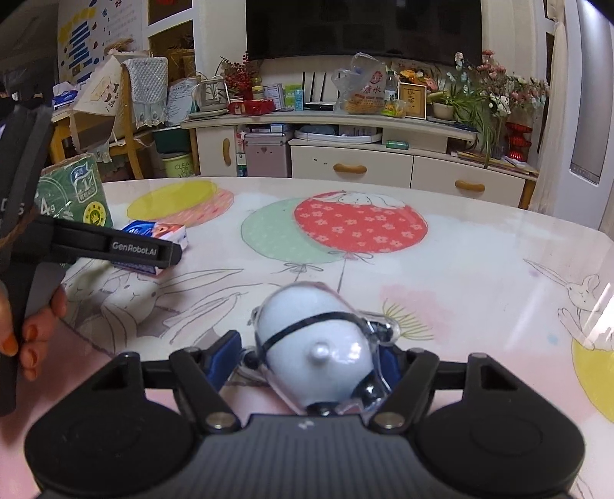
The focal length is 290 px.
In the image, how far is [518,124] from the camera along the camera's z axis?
37.17 inches

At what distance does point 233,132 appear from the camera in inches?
46.86

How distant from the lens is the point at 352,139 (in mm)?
1080

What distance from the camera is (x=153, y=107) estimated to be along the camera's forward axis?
120.9 centimetres

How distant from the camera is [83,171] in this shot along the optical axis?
0.747 feet

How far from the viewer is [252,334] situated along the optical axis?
16.6 centimetres

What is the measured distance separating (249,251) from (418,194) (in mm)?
216

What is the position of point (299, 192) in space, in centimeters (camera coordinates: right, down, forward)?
(-0.9, -9.3, 33.7)

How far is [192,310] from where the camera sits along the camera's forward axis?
18.5 centimetres

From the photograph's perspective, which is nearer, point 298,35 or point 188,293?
point 188,293

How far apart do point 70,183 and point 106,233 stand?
17.7 cm

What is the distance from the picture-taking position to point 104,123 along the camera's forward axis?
3.579 feet

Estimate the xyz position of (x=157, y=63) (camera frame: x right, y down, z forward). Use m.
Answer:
(-0.830, -1.145, 1.107)

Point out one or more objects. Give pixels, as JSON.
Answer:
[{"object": "white toy", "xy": [318, 345]}]

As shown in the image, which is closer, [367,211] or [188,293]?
[188,293]

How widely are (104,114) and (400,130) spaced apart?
144.5cm

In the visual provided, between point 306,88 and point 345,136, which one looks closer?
point 345,136

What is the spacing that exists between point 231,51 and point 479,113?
1.28m
